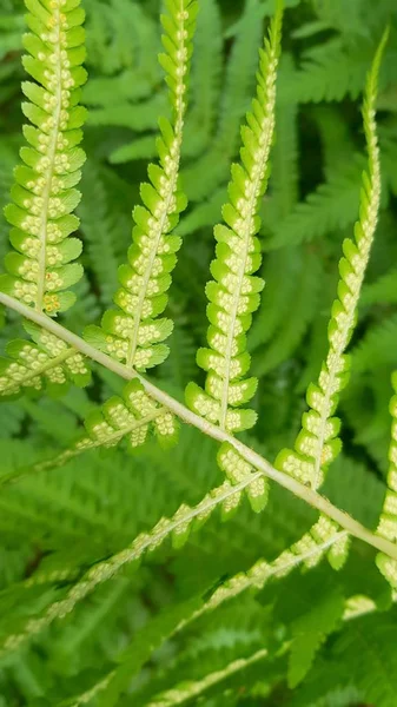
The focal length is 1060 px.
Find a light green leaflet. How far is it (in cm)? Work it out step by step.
Position in the image: (343, 318)
Endpoints: (311, 484), (385, 35)
Apparent size = sqrt((385 - 311)**2 + (484 - 35)**2) = 455 px
Physical size ~ 10.0 cm
Depth = focal length * physical size / apparent size = 1060 * 10.0 / 455 = 23.3 cm
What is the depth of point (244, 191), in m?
0.223
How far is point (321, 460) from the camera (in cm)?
24.1
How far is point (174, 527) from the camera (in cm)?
23.7
